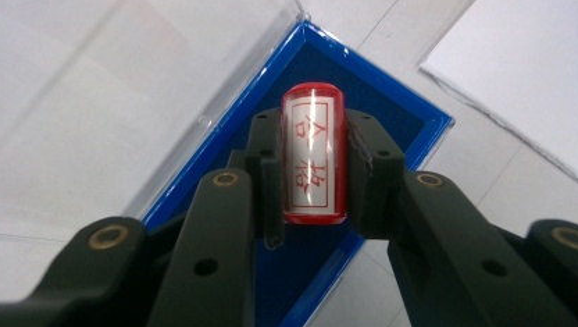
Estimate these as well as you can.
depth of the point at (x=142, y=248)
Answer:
2.5 in
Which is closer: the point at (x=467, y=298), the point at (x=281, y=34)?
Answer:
the point at (x=467, y=298)
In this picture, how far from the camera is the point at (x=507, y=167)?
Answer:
5.6 in
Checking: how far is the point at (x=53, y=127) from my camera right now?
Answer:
6.1 in
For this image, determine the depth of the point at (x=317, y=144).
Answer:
3.9 in
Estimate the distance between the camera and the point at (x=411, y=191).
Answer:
3.0 in
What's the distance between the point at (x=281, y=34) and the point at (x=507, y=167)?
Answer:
5.1 in
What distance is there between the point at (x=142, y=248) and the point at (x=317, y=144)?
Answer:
2.3 in
